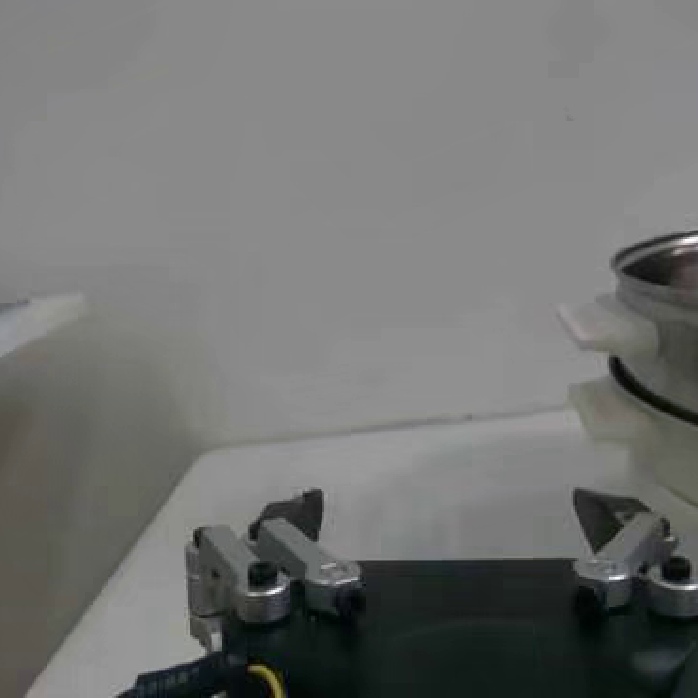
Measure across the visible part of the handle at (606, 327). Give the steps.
Physical span ≈ 5.3 cm
Opposite edges: (564, 327), (655, 327)
Span in the image = 655 - 564 = 91 px
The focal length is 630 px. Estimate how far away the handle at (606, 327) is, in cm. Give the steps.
Depth = focal length * physical span / span in the image = 630 * 5.3 / 91 = 36.7 cm
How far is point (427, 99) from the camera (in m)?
0.631
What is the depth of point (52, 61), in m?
0.612
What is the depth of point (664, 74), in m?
0.627
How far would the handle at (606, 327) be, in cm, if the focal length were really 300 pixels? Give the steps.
Depth = focal length * physical span / span in the image = 300 * 5.3 / 91 = 17.5 cm
